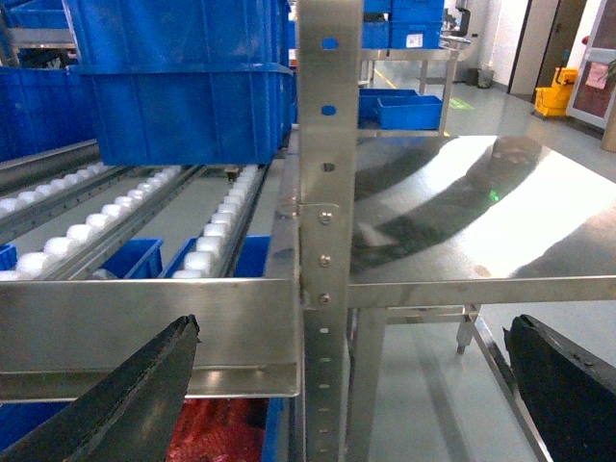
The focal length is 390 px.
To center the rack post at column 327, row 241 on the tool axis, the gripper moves 0.1 centimeters to the left and 11.0 centimeters down.
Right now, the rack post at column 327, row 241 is 25.6 centimeters from the gripper tips.
